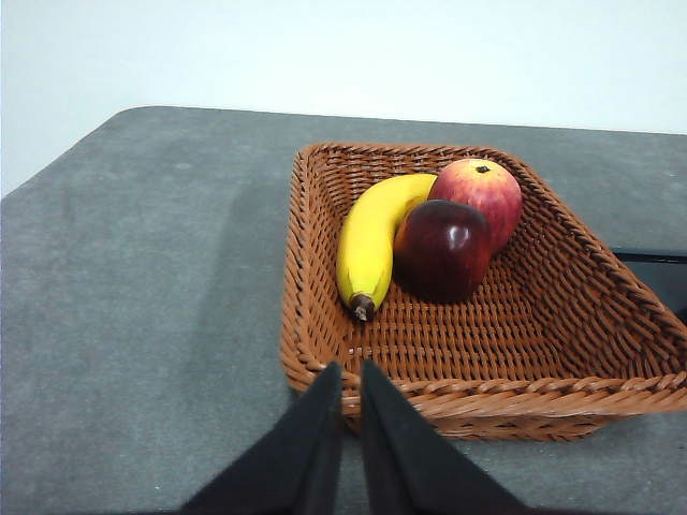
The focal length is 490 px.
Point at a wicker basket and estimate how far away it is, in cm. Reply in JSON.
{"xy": [564, 348], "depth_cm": 29.2}
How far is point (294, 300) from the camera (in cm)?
24.0
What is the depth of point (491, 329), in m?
0.313
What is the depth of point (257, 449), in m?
0.082
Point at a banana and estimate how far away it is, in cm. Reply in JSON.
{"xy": [378, 211], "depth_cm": 35.1}
